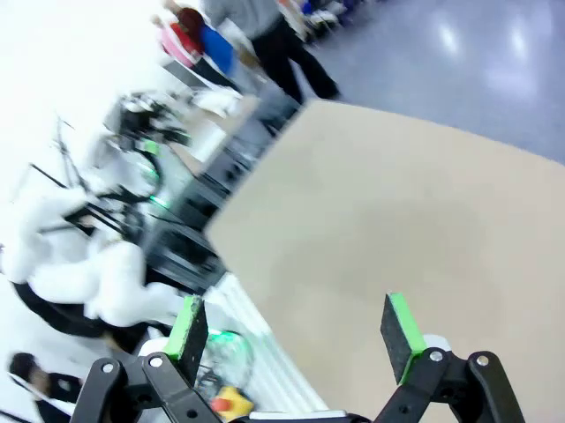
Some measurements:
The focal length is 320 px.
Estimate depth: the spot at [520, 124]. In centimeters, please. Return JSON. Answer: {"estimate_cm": 138.8}
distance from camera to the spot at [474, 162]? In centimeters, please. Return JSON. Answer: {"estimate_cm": 54.7}
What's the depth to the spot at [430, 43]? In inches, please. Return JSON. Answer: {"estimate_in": 88.1}
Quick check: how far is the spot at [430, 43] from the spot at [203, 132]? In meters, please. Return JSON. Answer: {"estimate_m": 2.004}
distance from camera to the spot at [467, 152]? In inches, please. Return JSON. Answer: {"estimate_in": 22.4}
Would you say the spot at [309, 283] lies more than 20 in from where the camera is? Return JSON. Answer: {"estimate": true}
